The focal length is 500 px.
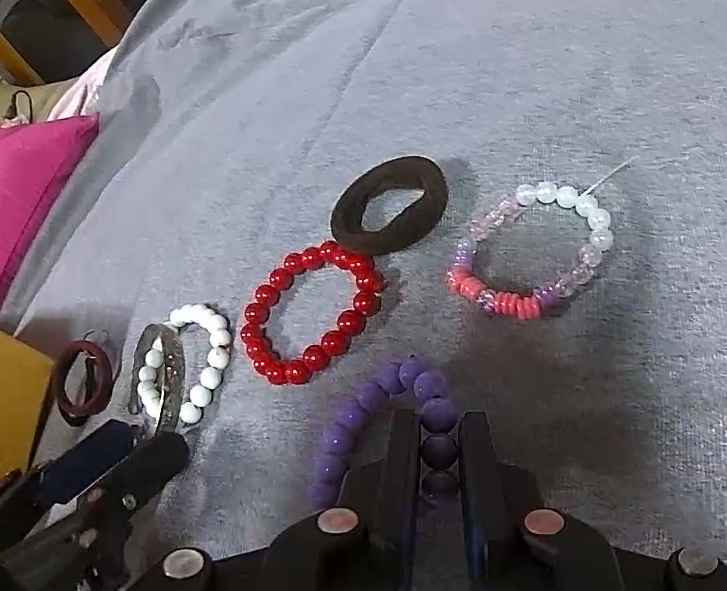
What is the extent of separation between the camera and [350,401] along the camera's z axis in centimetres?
15.5

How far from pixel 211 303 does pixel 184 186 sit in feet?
0.481

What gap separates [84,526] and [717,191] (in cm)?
24.1

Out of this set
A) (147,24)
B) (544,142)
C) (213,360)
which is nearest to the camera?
(544,142)

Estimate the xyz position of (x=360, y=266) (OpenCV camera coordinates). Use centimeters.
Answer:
(-0.1, -1.1, 19.2)

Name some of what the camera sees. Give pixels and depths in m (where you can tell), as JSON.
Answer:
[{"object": "purple bead bracelet", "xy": [380, 413]}, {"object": "grey cloth", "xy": [708, 86], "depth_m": 0.162}, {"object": "red bracelet", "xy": [310, 313]}]

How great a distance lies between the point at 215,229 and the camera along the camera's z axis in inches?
11.10

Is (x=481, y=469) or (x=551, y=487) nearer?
(x=481, y=469)

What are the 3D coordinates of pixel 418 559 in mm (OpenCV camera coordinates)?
(14, 75, 128)

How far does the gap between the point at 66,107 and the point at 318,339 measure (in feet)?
2.444

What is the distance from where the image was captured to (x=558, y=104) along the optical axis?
19.6cm

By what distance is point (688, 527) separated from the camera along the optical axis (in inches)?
3.83

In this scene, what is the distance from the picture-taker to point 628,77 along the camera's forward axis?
0.186 m

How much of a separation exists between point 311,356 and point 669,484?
12.6 cm

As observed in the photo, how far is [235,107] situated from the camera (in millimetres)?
388

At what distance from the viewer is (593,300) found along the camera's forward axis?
145mm

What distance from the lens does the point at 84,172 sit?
19.19 inches
